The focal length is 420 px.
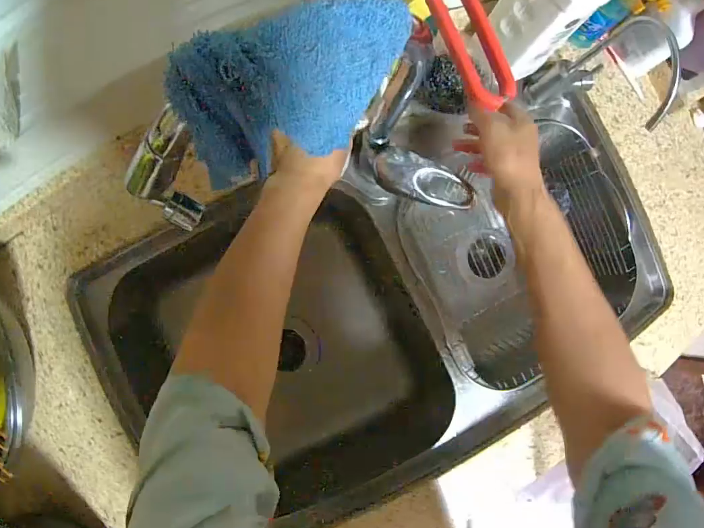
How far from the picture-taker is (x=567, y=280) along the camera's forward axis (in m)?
0.304

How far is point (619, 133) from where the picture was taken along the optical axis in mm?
502

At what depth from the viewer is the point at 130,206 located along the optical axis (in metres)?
0.423

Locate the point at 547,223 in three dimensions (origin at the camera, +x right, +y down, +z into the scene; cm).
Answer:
(16.0, -3.2, 31.5)

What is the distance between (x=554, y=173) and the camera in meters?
0.572

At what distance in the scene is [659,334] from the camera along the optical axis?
19.00 inches

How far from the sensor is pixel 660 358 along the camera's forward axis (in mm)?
485

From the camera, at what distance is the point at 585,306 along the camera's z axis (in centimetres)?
29.6

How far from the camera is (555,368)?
0.308m

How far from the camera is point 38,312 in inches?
16.34
